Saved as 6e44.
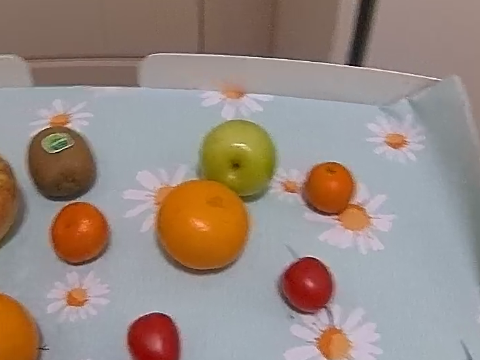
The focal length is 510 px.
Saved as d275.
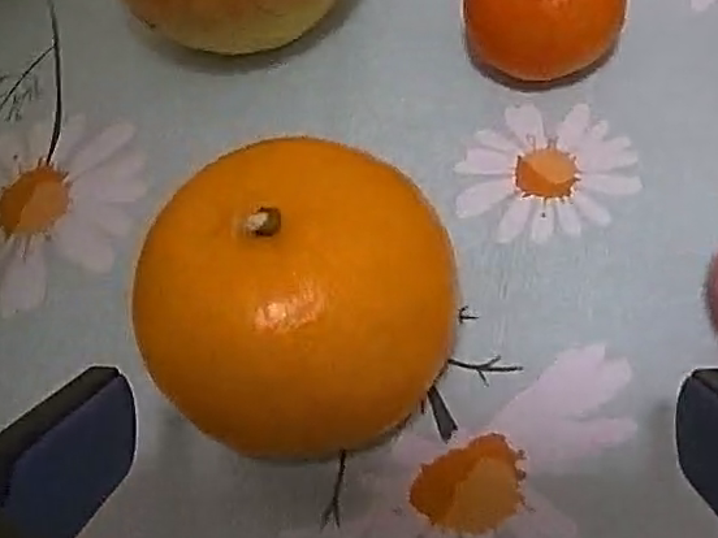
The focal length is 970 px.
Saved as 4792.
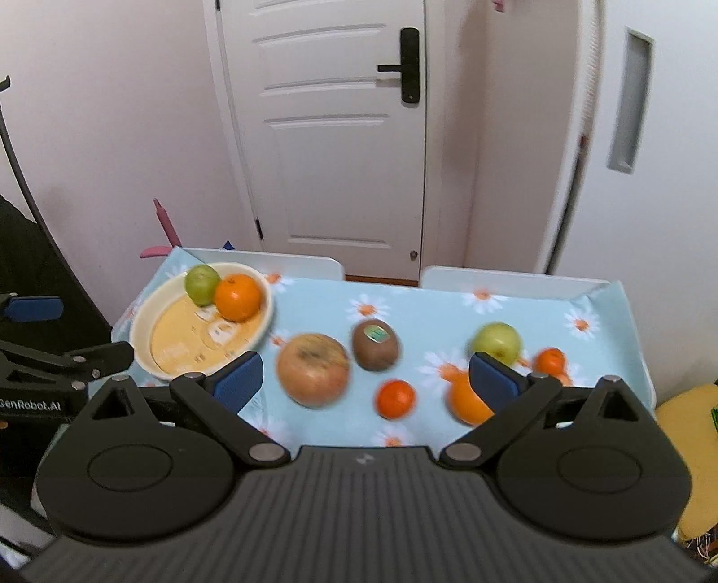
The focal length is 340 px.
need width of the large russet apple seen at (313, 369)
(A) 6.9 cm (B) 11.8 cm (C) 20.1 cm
A
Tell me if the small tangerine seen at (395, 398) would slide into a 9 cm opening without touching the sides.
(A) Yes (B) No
A
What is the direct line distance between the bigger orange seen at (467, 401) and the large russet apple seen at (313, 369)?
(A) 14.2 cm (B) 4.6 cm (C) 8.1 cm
A
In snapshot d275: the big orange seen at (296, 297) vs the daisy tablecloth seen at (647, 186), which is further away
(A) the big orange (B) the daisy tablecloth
B
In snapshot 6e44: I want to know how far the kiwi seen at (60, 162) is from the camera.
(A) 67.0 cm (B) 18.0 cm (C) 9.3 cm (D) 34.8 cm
D
